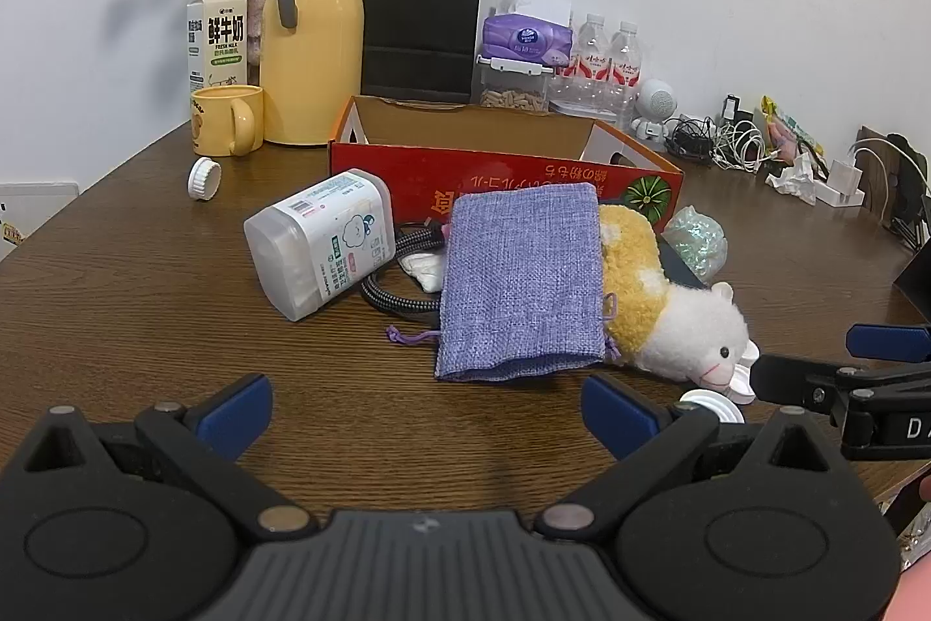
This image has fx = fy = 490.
Operator: If the purple pouch is going to bump into the plush toy by moving sideways, it has to move which way in the picture, right or left?
Robot: Right.
Operator: Dragging the plush toy to the right in the image: away from the centre or toward the centre?
Robot: Away from the centre.
